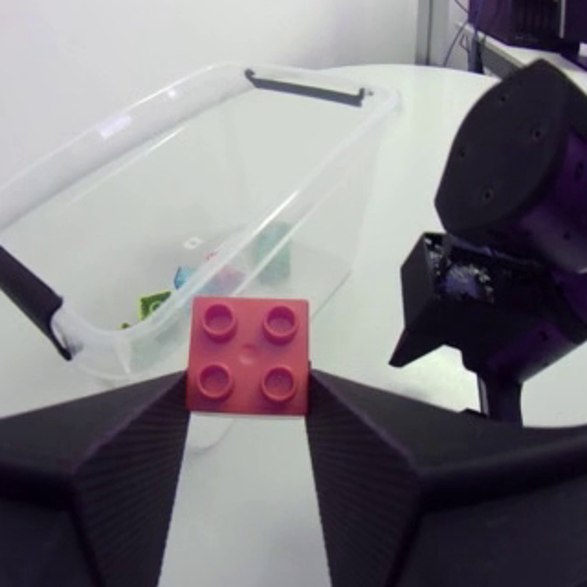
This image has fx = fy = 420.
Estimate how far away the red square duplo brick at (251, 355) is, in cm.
10.6
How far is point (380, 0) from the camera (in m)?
0.957
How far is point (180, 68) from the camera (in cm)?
64.7
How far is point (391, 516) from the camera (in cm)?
4.6
